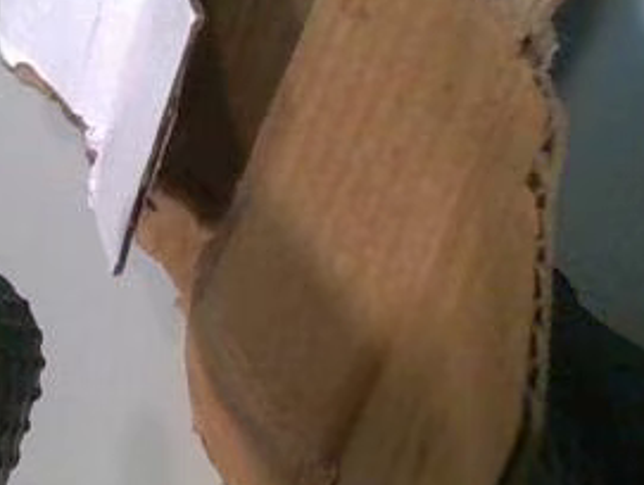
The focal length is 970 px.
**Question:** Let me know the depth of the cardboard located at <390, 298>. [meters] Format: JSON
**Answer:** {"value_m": 0.09}

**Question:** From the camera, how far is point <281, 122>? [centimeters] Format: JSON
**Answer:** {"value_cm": 9}

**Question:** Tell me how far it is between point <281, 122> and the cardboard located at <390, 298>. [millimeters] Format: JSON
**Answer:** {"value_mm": 21}

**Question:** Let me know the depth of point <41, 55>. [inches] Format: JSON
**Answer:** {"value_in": 6}

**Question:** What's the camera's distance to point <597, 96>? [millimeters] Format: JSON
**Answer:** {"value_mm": 86}

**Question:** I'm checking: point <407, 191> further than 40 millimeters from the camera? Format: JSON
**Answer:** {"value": true}

